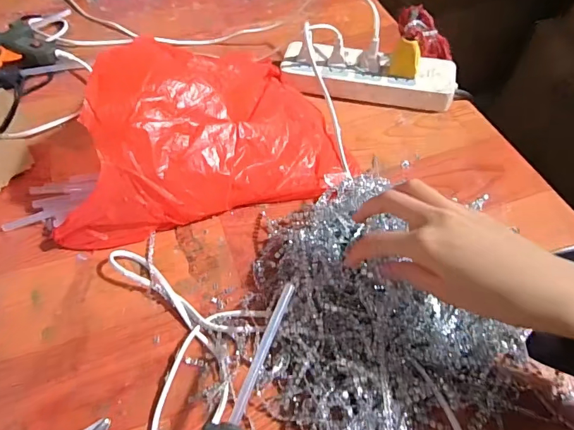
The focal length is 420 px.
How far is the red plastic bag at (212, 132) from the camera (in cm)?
43.5
